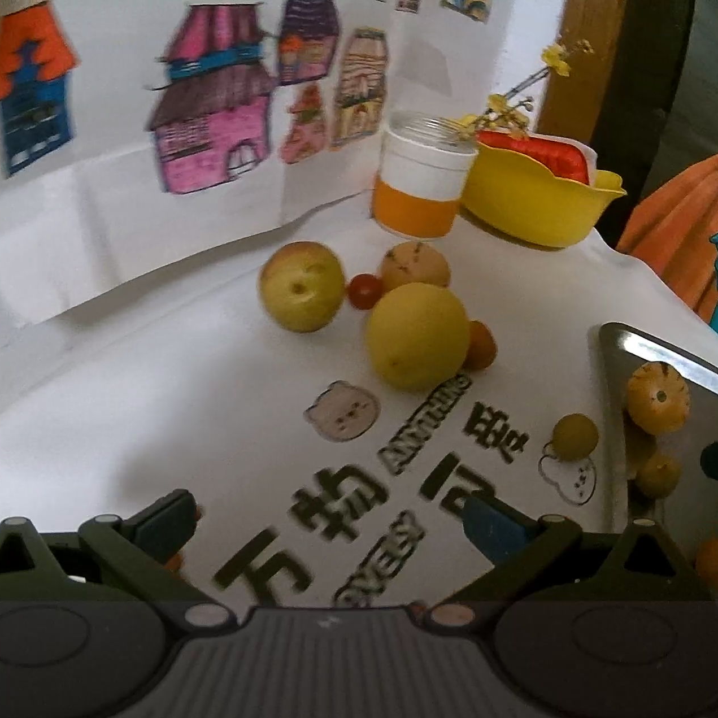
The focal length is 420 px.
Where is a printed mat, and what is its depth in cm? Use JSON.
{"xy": [112, 395], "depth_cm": 20.2}
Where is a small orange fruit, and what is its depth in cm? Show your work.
Location: (482, 344)
Opposite edges: (479, 370), (485, 325)
Span in the image = √((485 − 479)² + (370 − 325)²) = 45 px
Actual span ≈ 2.7 cm
Distance = focal length × actual span / span in the image = 420 × 2.7 / 45 = 25.2 cm
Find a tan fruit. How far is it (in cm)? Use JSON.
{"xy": [413, 265], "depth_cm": 25.6}
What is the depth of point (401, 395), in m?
0.23
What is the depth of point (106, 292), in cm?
21.2
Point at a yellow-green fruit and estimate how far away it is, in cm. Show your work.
Location: (301, 285)
Opposite edges: (269, 316), (337, 259)
Span in the image = √((337 − 269)² + (316 − 259)²) = 89 px
Actual span ≈ 5.1 cm
Distance = focal length × actual span / span in the image = 420 × 5.1 / 89 = 24.1 cm
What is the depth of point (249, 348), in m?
0.24
